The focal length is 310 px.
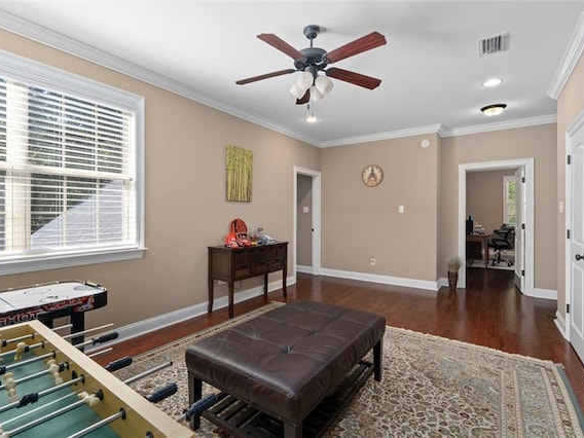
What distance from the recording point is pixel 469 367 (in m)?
2.51

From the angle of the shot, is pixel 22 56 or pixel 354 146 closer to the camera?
pixel 22 56

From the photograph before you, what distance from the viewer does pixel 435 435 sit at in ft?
5.75

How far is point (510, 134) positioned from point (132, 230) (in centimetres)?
549

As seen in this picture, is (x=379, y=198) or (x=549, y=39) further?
(x=379, y=198)

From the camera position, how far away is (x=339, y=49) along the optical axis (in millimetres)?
2134

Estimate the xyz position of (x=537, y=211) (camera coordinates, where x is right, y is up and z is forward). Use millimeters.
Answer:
(3667, 115, 4701)

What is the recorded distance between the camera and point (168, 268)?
3.34 m

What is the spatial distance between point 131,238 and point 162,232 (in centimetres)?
33

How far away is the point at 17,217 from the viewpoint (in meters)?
2.31

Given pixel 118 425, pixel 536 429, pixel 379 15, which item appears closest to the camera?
pixel 118 425

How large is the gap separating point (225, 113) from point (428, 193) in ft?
11.2

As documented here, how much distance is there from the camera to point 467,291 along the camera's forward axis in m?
5.00

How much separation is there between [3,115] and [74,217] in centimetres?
89

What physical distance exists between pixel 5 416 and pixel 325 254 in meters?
5.54

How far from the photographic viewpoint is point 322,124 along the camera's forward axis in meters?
4.97

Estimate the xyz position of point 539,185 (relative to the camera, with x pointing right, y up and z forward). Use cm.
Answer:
(368, 50, 468)

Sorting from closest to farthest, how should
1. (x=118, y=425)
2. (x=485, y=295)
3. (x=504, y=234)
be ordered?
(x=118, y=425) → (x=485, y=295) → (x=504, y=234)

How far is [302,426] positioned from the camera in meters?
1.56

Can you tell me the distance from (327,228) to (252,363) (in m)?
4.69

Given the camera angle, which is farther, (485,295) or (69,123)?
(485,295)

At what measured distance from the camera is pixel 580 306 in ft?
8.89

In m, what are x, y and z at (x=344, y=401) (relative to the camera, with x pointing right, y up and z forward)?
(0.32, -1.09, 1.86)
